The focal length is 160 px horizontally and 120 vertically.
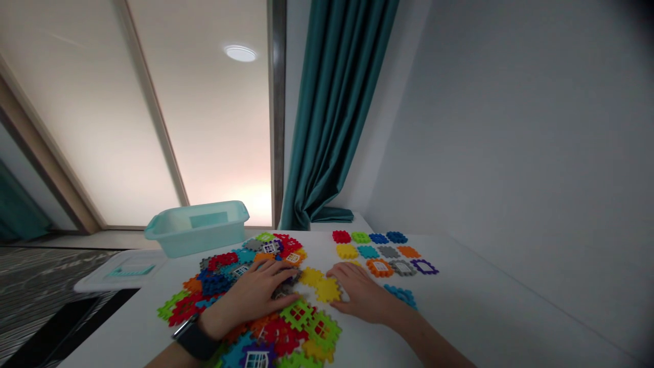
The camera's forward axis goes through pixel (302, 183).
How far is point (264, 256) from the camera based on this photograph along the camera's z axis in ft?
1.435

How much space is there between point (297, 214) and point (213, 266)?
0.800 metres

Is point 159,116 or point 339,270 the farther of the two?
point 159,116

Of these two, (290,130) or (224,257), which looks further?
(290,130)

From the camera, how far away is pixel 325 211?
3.813 ft

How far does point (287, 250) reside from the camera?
0.478 metres

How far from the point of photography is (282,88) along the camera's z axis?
87.4cm

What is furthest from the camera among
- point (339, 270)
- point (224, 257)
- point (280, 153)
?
point (280, 153)

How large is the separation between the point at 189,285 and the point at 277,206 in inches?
34.41

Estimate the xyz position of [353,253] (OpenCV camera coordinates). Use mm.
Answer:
(148, 270, 460)

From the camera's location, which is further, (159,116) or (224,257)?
(159,116)

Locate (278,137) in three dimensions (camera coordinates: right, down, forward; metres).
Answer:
(-0.148, -0.380, 1.001)

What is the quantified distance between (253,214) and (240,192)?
30.7 cm

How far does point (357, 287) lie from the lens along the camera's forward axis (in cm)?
29.7

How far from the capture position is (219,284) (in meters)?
0.352

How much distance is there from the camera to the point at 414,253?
500 mm

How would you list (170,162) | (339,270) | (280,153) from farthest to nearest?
(170,162) > (280,153) > (339,270)

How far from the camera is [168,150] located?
44.12 inches

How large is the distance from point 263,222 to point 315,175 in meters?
0.882

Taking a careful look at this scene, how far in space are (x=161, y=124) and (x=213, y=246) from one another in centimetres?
110.4

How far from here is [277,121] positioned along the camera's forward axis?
0.958 meters

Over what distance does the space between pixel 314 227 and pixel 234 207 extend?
2.110 feet

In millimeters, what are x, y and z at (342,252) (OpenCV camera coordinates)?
(117, 270, 467)
